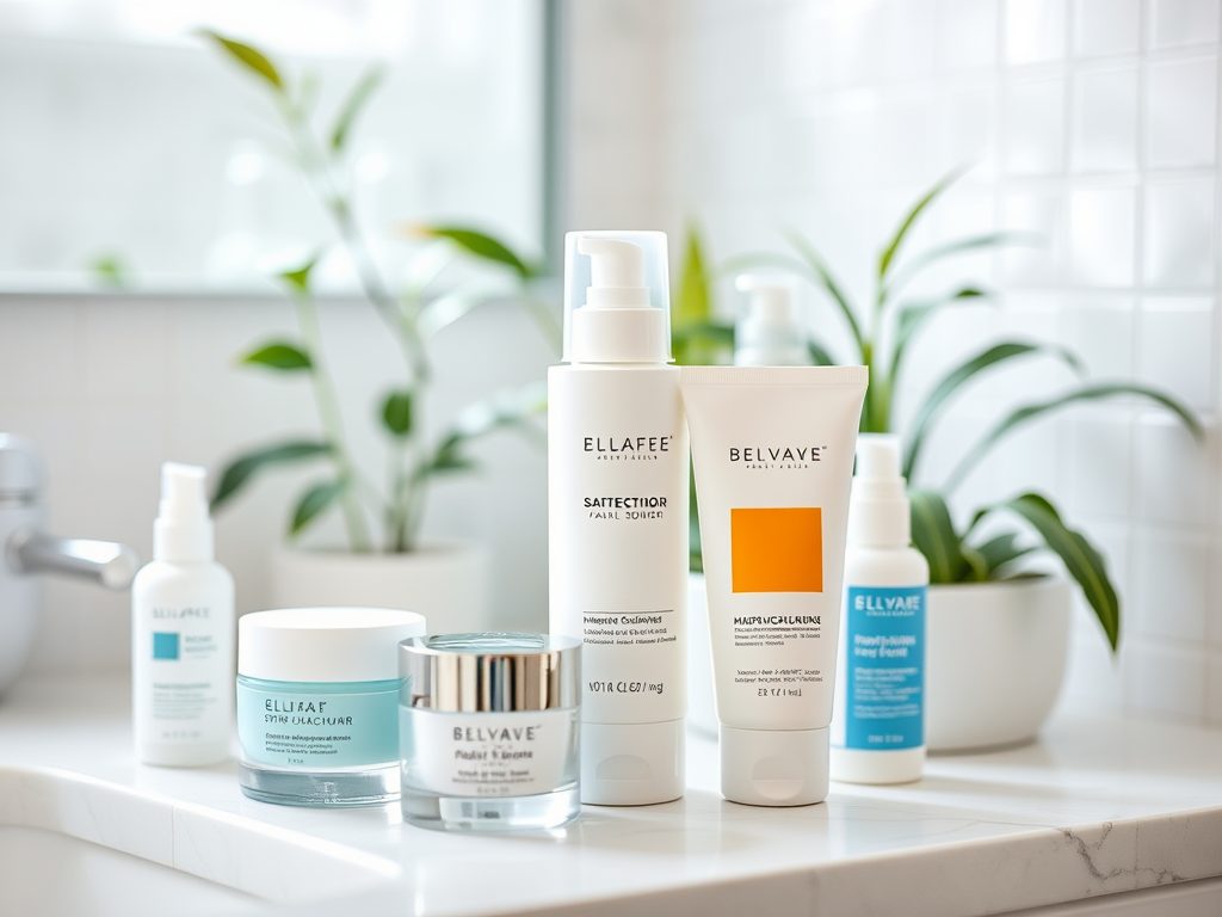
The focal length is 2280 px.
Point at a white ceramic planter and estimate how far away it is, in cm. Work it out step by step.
Pixel: (390, 582)
Edges: (272, 574), (488, 590)
Size in pixels = √((488 - 272)² + (590 - 574)²) = 217 px
Real size ≈ 10.1 cm
Depth = focal length × real size / size in pixels = 2280 × 10.1 / 217 = 106.1 cm
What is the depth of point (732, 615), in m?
0.76
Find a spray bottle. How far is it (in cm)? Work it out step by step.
Pixel: (880, 629)
Edges: (877, 781), (882, 435)
Size in pixels = √((882 - 877)² + (781 - 435)²) = 346 px
Real size ≈ 12.3 cm
Depth = focal length × real size / size in pixels = 2280 × 12.3 / 346 = 81.1 cm
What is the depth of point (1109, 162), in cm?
96.0
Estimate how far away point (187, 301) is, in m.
1.11
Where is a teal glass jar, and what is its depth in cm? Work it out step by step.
Pixel: (320, 703)
Edges: (306, 804), (335, 608)
Size in pixels = √((335 - 306)² + (804 - 608)²) = 198 px
Real size ≈ 6.6 cm
Depth = focal length × real size / size in pixels = 2280 × 6.6 / 198 = 76.0 cm
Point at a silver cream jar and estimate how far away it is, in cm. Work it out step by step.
Pixel: (489, 731)
Edges: (487, 829), (492, 633)
Size in pixels = √((492 - 487)² + (829 - 633)²) = 196 px
Real size ≈ 6.2 cm
Depth = focal length × real size / size in pixels = 2280 × 6.2 / 196 = 72.1 cm
